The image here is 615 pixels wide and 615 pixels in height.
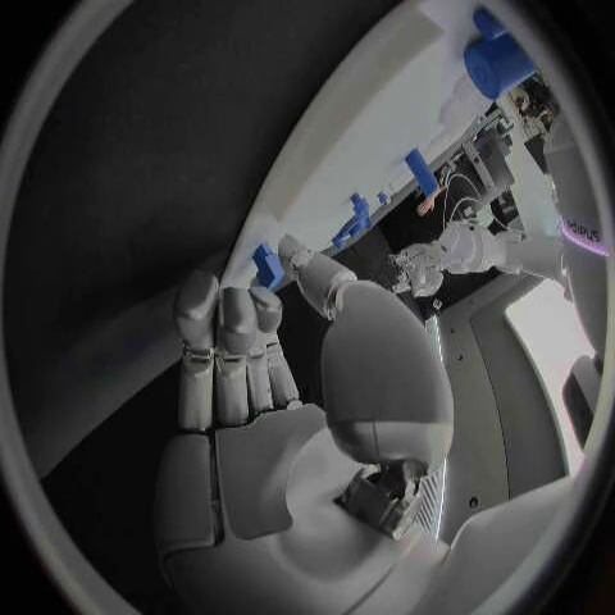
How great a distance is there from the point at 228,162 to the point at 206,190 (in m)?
0.01

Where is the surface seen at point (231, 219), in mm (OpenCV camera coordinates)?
(-38, -37, 83)

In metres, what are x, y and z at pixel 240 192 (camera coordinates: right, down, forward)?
(-0.030, -0.043, 0.071)

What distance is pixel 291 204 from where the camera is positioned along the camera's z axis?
0.254ft

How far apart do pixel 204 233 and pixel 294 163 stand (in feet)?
0.17

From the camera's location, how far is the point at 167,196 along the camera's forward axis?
4.4 centimetres

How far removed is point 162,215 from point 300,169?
2.28 inches

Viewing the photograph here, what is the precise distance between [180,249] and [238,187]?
0.04 meters

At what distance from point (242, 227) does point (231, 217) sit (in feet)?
0.04

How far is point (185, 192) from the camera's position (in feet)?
0.16

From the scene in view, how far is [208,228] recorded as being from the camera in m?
0.07

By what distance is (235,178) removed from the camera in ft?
0.20

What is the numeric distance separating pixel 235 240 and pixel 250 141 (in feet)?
0.19

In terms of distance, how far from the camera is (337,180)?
0.08 m

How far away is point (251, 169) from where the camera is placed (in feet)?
0.21

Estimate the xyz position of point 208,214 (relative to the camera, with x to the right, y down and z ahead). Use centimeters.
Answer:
(-4.3, -3.3, 6.7)

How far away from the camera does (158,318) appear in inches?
3.82

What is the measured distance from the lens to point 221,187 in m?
0.06
